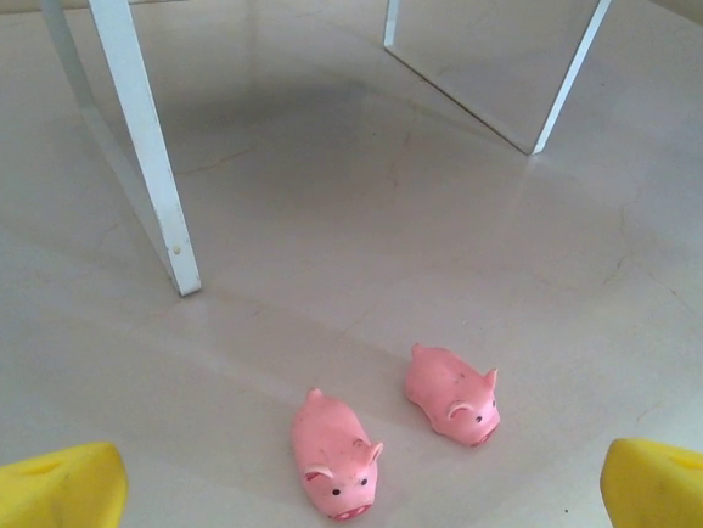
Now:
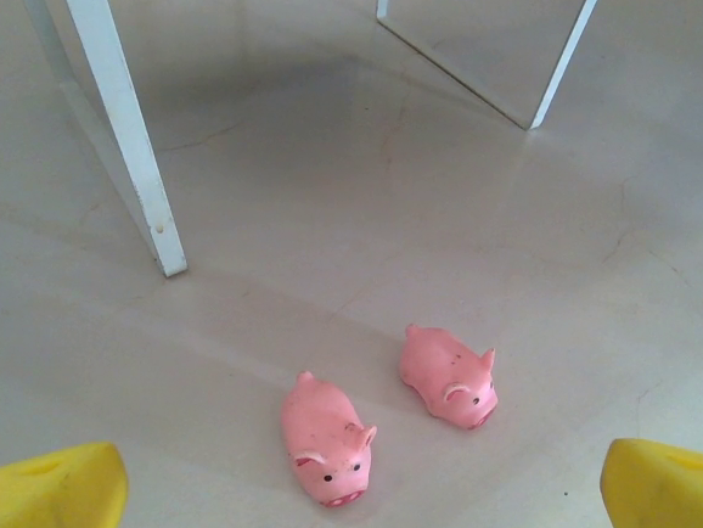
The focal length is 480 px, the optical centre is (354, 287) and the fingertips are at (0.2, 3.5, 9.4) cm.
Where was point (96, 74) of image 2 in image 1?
[123, 103]
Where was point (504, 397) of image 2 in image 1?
[506, 415]
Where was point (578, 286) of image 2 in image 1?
[579, 308]
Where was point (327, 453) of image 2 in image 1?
[335, 467]
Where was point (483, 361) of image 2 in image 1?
[486, 381]
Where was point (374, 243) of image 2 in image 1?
[380, 265]
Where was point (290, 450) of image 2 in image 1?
[299, 465]
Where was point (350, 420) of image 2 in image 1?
[358, 436]
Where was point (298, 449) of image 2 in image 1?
[307, 463]
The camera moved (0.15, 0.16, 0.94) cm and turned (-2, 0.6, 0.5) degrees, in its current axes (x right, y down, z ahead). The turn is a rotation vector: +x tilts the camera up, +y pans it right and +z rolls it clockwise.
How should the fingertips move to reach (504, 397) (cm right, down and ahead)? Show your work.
Same point in image 1: (506, 415)
Lens distortion: small
Without the rotation = (506, 415) rotated by (2, -0.6, -0.5) degrees = (500, 396)
Shift in x = 500 − 504 = -4 px, too small to triangulate
Depth by eye ≈ 22.1 cm
Right of the camera = (x − centre x) × depth / focal length = (504 − 354) × 22.1 / 480 = 6.9 cm
Down from the camera = (y − centre y) × depth / focal length = (397 − 287) × 22.1 / 480 = 5.1 cm
From the fingertips = (right, down, depth) − fingertips = (6.9, 5.1, 22.1) − (0.2, 3.5, 9.4) = (6.7, 1.6, 12.7) cm
Is that point where the fingertips would close? no
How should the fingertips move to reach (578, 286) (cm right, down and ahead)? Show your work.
Same point in image 1: (579, 308)
Lens distortion: small
Without the rotation = (579, 308) rotated by (2, -0.6, -0.5) degrees = (573, 289)
Shift in x = 573 − 578 = -5 px, too small to triangulate
Depth by eye ≈ 26.9 cm
Right of the camera = (x − centre x) × depth / focal length = (578 − 354) × 26.9 / 480 = 12.6 cm
Down from the camera = (y − centre y) × depth / focal length = (286 − 287) × 26.9 / 480 = -0.1 cm
From the fingertips = (right, down, depth) − fingertips = (12.6, -0.1, 26.9) − (0.2, 3.5, 9.4) = (12.4, -3.6, 17.5) cm
Is that point where the fingertips would close? no
